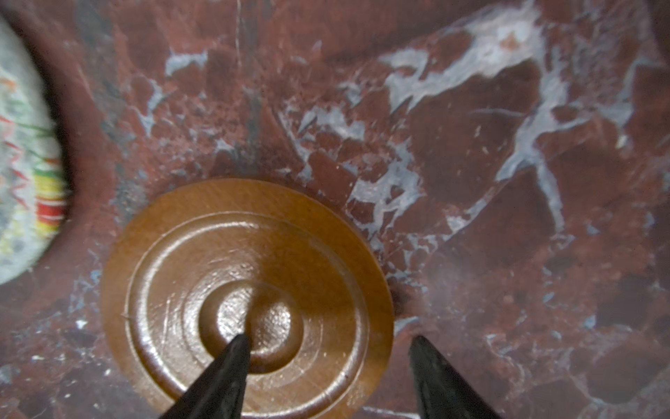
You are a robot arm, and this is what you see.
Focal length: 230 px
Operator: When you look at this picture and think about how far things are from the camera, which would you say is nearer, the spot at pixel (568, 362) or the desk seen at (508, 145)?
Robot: desk seen at (508, 145)
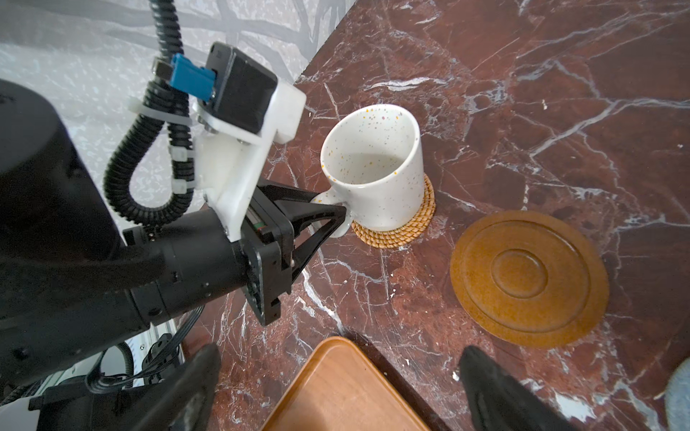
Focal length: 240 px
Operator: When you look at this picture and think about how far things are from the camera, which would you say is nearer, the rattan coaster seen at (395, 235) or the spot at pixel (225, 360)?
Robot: rattan coaster seen at (395, 235)
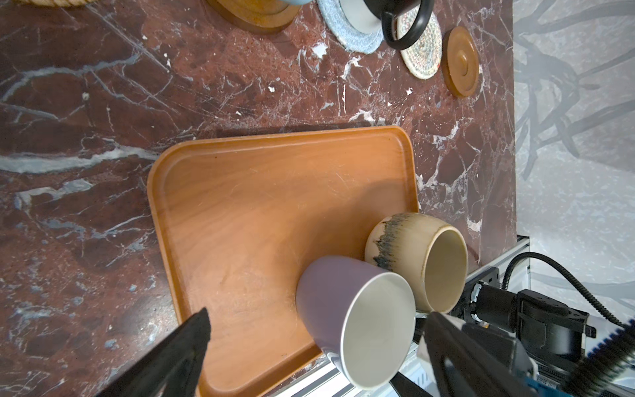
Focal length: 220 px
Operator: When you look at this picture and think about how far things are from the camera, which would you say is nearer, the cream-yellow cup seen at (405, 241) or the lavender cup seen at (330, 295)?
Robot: lavender cup
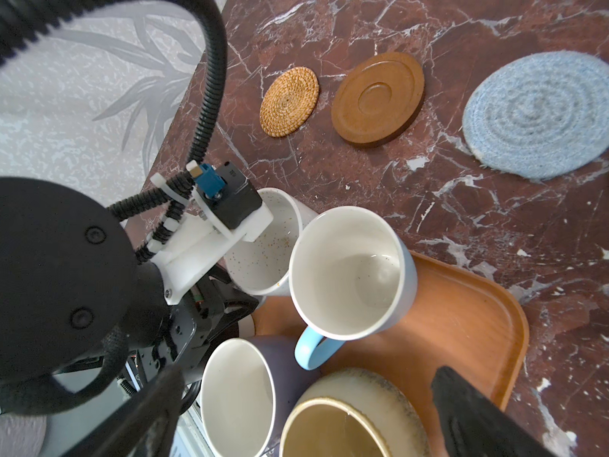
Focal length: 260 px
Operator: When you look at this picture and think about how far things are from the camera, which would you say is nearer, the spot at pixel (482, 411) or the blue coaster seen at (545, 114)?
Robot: spot at pixel (482, 411)
